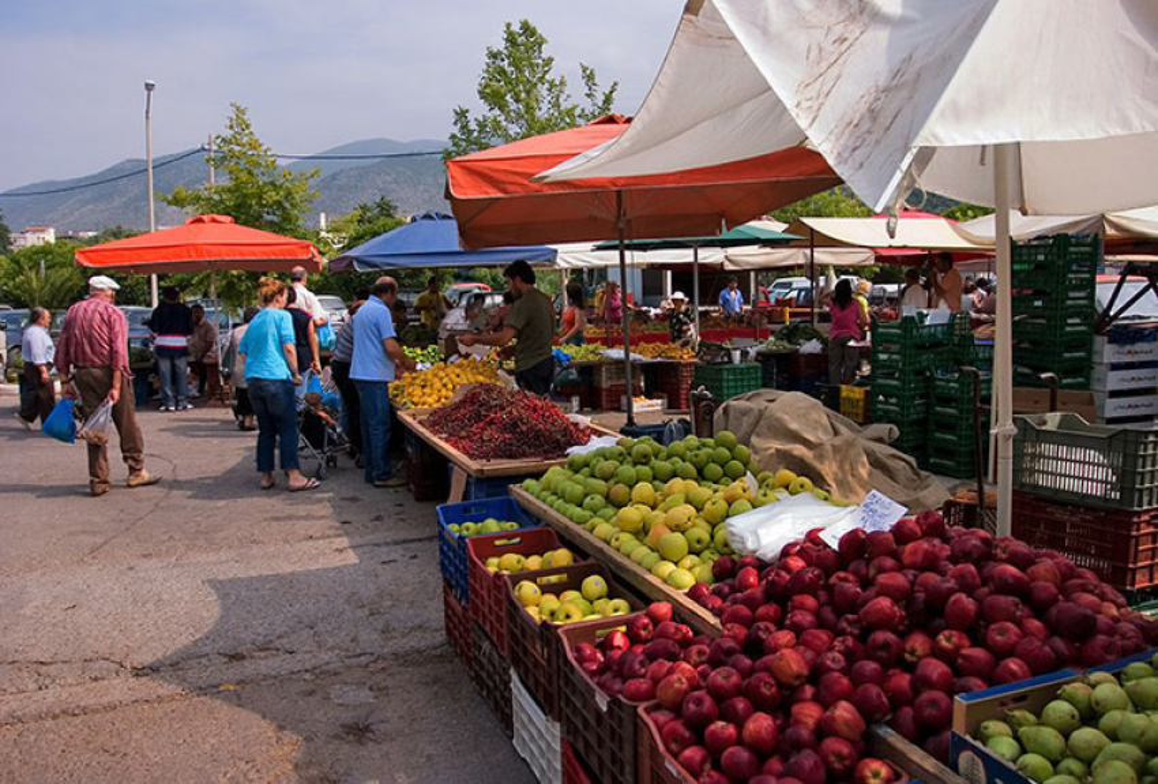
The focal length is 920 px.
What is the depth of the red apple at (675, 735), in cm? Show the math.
Opposite edges: (667, 720), (686, 749)
Real size ≈ 9.8 cm
Size in pixels = √((686 − 667)² + (749 − 720)²) = 35 px
Depth = focal length × real size ÷ size in pixels = 920 × 9.8 ÷ 35 = 257.6 cm
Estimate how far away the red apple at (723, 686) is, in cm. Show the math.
Opposite edges: (704, 684), (742, 684)
Real size ≈ 11.2 cm
Size in pixels = 742 − 704 = 38 px
Depth = focal length × real size ÷ size in pixels = 920 × 11.2 ÷ 38 = 271.2 cm
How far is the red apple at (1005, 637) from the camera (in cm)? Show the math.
Opposite edges: (983, 638), (1022, 638)
Real size ≈ 11.0 cm
Size in pixels = 1022 − 983 = 39 px
Depth = focal length × real size ÷ size in pixels = 920 × 11.0 ÷ 39 = 259.5 cm
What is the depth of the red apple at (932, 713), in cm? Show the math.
Opposite edges: (932, 690), (932, 732)
Real size ≈ 11.5 cm
Size in pixels = 732 − 690 = 42 px
Depth = focal length × real size ÷ size in pixels = 920 × 11.5 ÷ 42 = 251.9 cm
